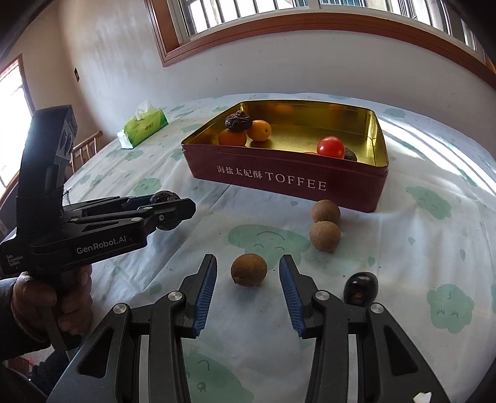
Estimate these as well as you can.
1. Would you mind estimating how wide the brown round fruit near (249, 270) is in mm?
25 mm
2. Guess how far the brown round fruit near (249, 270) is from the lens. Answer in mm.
119 mm
